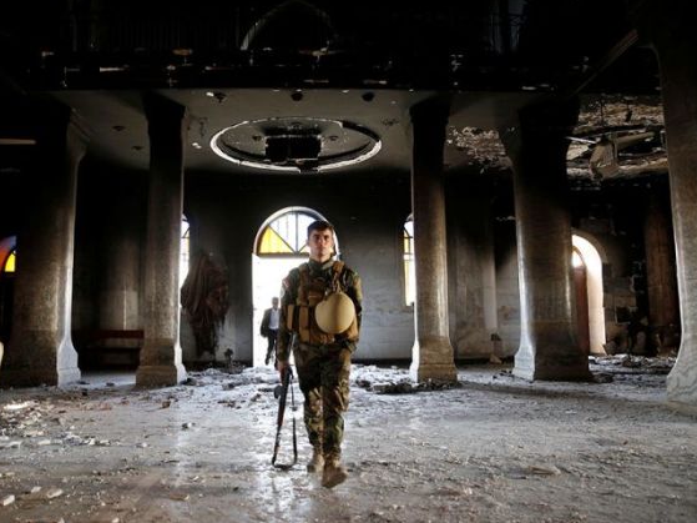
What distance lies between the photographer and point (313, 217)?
14599 mm

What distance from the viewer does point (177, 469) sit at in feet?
11.2

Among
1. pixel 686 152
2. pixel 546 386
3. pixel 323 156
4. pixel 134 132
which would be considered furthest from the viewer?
pixel 323 156

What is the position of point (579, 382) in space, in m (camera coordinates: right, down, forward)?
(4.18, 2.20, 9.15)

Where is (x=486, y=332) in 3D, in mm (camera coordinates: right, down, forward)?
(3931, 2030, 14277)

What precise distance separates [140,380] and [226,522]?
23.0ft

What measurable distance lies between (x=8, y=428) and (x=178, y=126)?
6284mm

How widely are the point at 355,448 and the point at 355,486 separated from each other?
1032 millimetres

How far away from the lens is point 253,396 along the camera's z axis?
7.52 m

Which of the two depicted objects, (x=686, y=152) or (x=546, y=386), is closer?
(x=686, y=152)

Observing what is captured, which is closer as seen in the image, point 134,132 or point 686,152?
point 686,152

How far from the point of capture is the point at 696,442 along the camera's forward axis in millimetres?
4269

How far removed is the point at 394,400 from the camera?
23.4 ft

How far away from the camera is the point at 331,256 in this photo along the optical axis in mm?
3663

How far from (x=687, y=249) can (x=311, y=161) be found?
27.7 feet

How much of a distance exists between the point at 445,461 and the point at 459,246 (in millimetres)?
11298

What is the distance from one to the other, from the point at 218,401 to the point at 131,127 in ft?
21.7

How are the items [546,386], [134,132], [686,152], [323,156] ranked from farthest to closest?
[323,156] → [134,132] → [546,386] → [686,152]

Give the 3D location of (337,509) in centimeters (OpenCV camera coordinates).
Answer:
(-6, 133, 263)

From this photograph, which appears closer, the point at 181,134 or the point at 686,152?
the point at 686,152

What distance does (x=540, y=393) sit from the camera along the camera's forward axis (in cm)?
763

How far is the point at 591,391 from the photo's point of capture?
791 cm

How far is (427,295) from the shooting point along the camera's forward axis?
9384 mm
